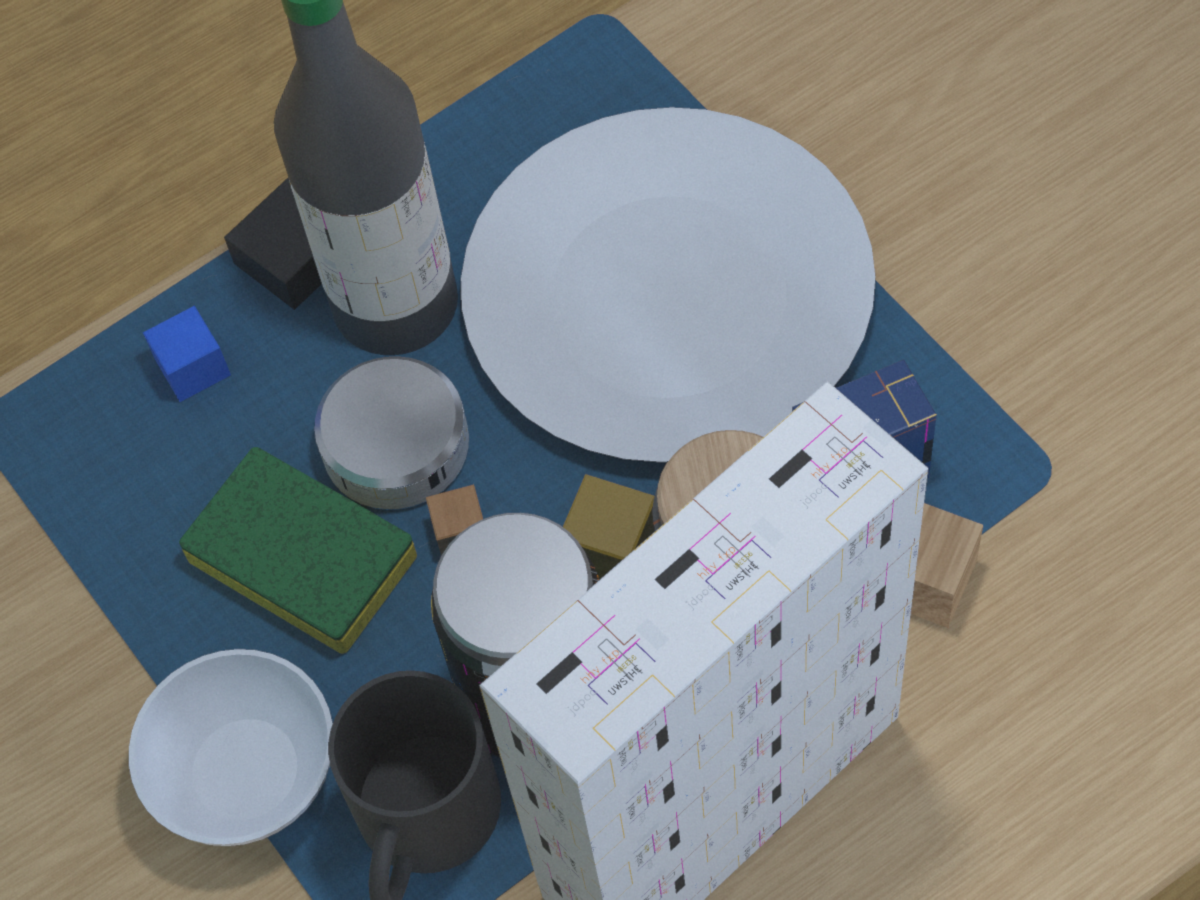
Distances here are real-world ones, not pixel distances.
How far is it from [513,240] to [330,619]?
266mm

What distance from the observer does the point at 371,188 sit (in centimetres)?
126.3

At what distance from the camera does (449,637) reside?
3.863ft

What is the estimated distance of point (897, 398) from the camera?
1.292 m

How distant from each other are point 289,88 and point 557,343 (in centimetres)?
24.8

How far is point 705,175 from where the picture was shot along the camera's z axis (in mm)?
1448

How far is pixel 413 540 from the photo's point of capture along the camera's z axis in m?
1.357

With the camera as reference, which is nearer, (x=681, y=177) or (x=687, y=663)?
(x=687, y=663)

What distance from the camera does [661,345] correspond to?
1.400 m

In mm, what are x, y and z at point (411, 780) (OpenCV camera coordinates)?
(-101, 177, 1286)

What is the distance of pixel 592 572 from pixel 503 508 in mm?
177

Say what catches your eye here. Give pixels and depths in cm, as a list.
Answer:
- box (718, 666): 100.2 cm
- cube (453, 513): 133.2 cm

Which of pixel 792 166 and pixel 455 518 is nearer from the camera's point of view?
pixel 455 518

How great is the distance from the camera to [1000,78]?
4.852 ft

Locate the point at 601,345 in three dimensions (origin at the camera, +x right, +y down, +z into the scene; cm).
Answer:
(0.1, -6.1, 140.3)

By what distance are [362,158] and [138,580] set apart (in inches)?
11.29

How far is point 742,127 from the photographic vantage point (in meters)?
1.446

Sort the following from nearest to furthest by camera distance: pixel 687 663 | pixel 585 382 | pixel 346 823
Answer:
pixel 687 663 → pixel 346 823 → pixel 585 382
